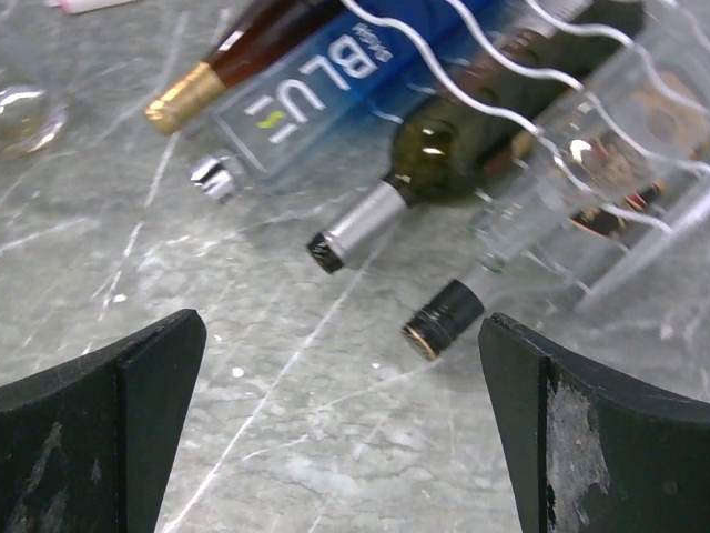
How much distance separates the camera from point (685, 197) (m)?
0.228 m

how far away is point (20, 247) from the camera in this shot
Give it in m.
0.389 m

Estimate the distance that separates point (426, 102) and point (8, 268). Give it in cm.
35.0 cm

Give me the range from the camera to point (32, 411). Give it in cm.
7.5 cm

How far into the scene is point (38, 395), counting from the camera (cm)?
8.2 cm

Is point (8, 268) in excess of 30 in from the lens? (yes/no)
No

